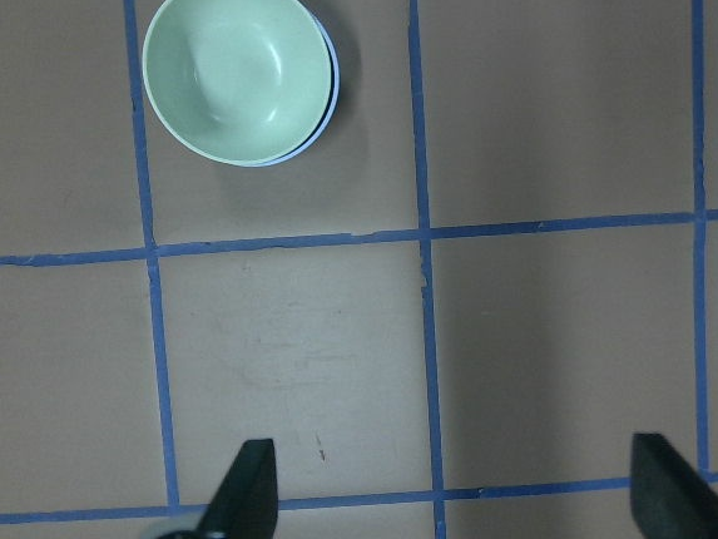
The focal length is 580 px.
The in-plane displacement between the gripper axis and the green bowl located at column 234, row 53 amounts to 156 mm to the left and 175 mm up.
Along the tool axis, the green bowl sits beyond the tool tip by 344 mm.
